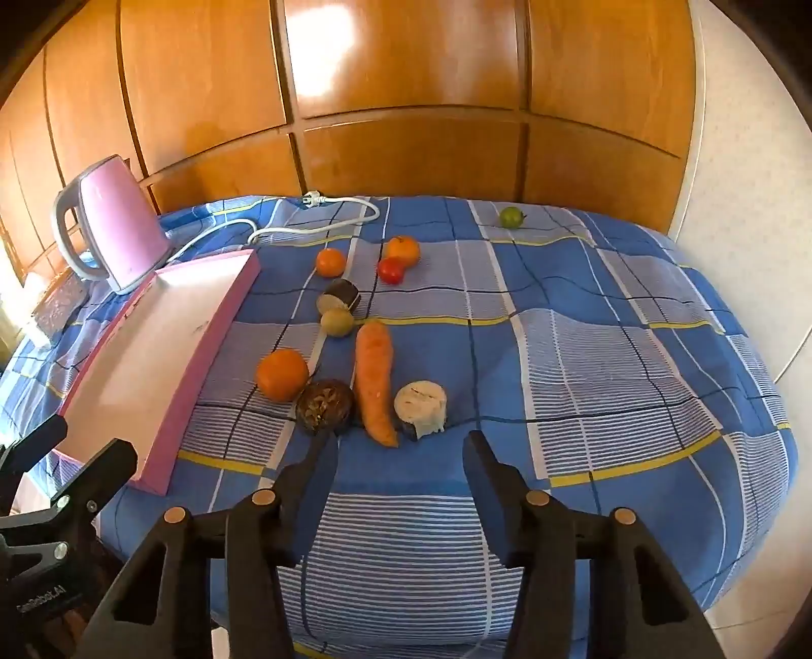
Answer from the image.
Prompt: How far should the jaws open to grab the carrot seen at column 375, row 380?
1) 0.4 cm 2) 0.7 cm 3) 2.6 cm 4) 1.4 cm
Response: 3)

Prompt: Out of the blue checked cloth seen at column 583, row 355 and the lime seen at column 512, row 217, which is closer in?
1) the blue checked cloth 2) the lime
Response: 1)

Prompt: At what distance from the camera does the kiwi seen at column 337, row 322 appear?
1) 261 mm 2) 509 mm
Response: 1)

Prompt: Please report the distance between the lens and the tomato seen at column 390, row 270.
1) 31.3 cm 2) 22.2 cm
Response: 1)

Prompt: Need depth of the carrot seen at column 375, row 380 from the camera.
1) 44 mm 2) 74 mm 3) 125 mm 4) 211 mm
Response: 4)

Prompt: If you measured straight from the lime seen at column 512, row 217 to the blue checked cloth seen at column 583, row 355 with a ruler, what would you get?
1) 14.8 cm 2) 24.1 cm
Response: 2)

